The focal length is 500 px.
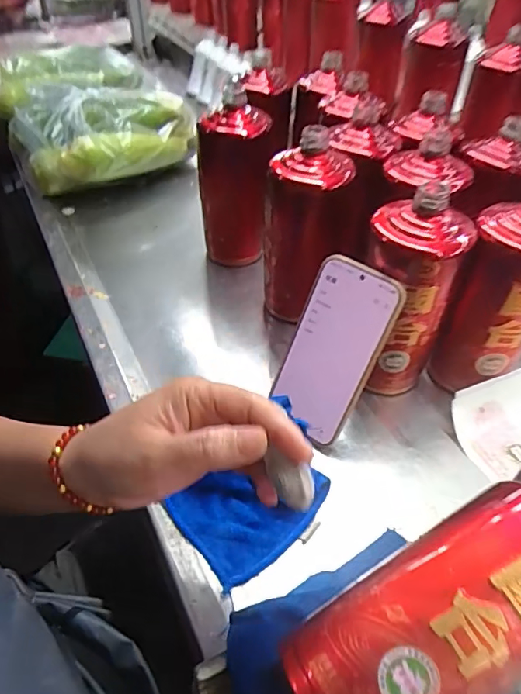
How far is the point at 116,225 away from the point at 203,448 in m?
0.584

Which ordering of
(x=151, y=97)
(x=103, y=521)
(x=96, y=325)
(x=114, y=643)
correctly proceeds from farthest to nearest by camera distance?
(x=151, y=97), (x=103, y=521), (x=96, y=325), (x=114, y=643)

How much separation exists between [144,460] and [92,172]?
0.555 meters

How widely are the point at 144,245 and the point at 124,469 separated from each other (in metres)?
0.564

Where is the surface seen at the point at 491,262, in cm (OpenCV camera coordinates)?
(18.7, -6.8, 41.6)

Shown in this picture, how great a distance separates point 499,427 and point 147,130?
1.985 feet

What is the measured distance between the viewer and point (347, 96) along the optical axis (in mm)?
601

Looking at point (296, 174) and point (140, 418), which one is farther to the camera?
point (296, 174)

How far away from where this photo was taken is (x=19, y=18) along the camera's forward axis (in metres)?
1.218

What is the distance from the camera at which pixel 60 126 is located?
2.191 feet

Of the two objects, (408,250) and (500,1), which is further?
(500,1)

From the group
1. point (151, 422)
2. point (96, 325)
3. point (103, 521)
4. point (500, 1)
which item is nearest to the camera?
point (151, 422)

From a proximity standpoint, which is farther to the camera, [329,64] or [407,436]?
[329,64]

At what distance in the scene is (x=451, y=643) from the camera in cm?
23.5

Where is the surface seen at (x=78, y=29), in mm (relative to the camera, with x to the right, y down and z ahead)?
(-432, -754, 1216)

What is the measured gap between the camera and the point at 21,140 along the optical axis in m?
0.696

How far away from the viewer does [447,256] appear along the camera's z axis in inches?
15.55

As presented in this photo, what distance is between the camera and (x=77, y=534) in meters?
0.603

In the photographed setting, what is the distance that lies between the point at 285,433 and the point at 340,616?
10.1 cm

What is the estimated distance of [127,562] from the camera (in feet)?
1.901

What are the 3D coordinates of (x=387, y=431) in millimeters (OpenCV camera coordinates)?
(119, 80, 472)

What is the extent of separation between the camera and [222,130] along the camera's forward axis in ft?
1.783

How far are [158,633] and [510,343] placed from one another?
16.30 inches
